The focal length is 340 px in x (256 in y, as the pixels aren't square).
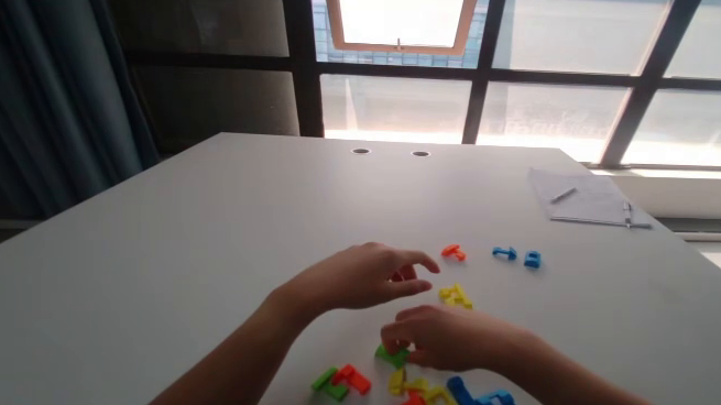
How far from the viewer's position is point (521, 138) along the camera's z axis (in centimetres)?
162.3

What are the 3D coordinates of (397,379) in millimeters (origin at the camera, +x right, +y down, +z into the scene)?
(43, 249, 390)

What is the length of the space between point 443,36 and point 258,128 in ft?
3.954

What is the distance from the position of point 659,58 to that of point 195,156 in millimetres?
1949

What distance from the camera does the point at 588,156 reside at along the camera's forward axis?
1.684 m

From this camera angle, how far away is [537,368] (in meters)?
0.289

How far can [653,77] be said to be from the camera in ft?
4.443

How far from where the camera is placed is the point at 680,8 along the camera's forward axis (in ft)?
3.739

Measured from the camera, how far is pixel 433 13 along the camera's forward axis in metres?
1.620

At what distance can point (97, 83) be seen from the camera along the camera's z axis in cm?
154.8

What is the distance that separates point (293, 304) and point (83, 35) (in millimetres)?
1785

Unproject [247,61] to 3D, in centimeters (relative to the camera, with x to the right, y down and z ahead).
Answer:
(-55.9, -95.1, 175.2)

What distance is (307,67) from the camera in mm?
1575

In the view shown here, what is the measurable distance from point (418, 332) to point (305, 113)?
5.274 ft

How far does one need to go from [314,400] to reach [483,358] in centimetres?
18.7

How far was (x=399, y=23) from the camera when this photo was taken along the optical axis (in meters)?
1.701

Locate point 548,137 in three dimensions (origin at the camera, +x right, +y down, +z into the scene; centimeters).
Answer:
(96.7, -44.7, 161.8)
